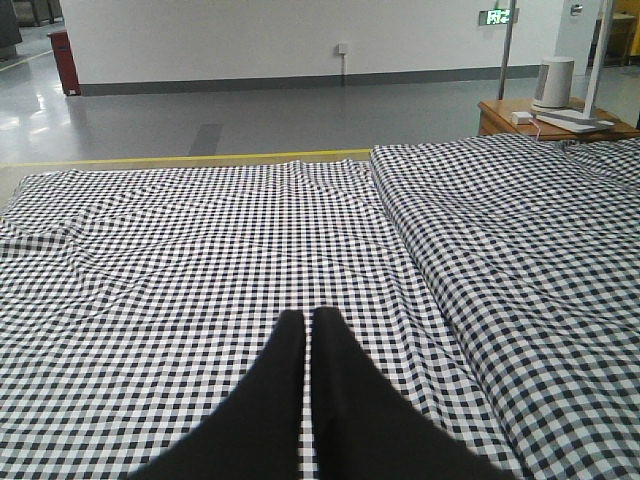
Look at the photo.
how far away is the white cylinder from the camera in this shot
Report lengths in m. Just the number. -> 1.79
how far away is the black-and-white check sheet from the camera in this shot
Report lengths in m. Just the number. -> 0.94
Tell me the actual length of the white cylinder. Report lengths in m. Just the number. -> 0.18
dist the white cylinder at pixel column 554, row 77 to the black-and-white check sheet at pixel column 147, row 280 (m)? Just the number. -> 1.59
